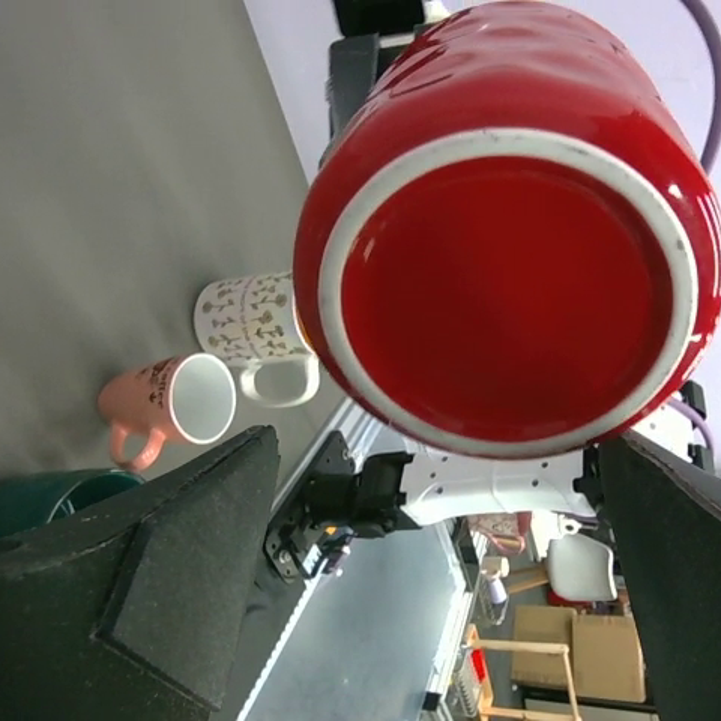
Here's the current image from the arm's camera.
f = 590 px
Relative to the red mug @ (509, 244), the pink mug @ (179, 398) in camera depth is farther.
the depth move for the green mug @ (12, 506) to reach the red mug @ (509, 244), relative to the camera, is closer
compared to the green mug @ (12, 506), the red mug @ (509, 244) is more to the right in this shot.
